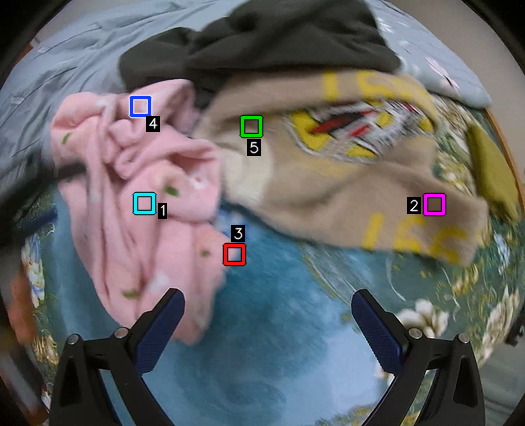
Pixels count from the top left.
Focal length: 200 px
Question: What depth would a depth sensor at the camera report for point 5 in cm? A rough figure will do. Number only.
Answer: 19

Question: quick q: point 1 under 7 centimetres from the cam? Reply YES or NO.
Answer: NO

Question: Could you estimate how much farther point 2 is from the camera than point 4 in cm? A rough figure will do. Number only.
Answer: 3

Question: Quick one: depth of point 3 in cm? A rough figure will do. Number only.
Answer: 22

